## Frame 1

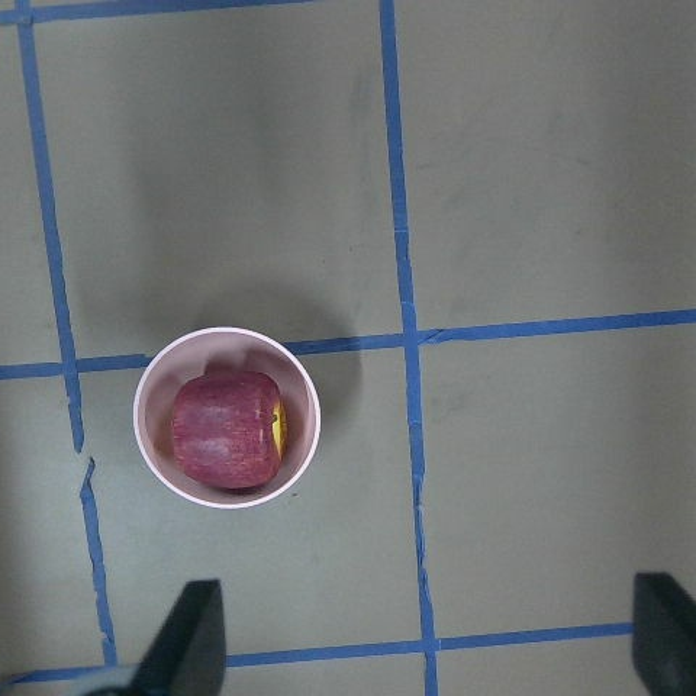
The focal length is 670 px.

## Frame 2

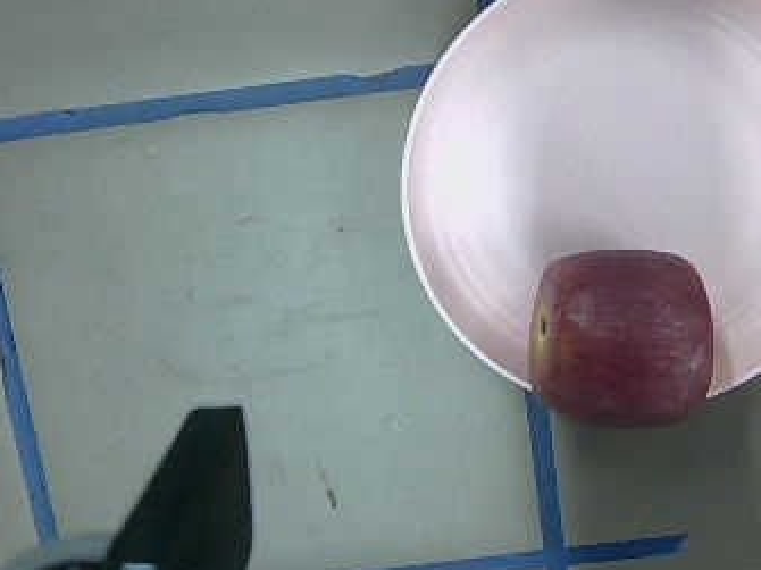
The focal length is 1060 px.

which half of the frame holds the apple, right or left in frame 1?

Left

